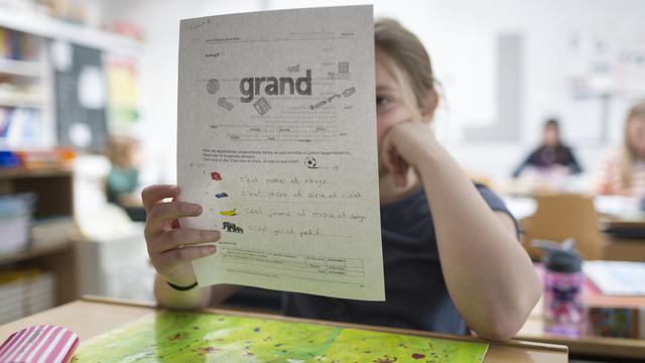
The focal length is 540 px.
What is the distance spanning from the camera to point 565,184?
13.5 feet

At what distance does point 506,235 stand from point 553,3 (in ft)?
18.0

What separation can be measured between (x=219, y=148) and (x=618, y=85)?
586cm

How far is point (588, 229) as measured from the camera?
9.23 feet

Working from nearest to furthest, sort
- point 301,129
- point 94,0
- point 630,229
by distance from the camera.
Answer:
point 301,129, point 630,229, point 94,0

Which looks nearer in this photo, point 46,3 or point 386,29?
point 386,29

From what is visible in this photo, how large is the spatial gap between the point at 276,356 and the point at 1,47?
198 inches

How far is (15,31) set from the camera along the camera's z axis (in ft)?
15.8

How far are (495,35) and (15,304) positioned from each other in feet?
16.3

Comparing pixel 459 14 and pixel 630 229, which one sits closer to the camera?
pixel 630 229

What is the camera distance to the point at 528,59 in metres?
5.66

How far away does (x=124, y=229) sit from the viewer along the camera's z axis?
11.8ft

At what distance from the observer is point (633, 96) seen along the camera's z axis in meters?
5.51

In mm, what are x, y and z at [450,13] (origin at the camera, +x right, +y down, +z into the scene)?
(1381, -1804, 5809)

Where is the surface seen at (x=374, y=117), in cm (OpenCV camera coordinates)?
(6, -7, 63)

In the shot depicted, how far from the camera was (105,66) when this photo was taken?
5.82 metres

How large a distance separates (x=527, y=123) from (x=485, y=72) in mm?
708

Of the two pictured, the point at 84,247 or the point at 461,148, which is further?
the point at 461,148

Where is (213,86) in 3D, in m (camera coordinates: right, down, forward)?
(-0.14, -0.12, 0.70)

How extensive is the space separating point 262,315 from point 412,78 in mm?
538

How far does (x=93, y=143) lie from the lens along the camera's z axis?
573 cm

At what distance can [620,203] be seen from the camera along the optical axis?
10.6 feet

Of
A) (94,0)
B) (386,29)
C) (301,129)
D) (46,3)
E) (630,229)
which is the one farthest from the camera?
(94,0)
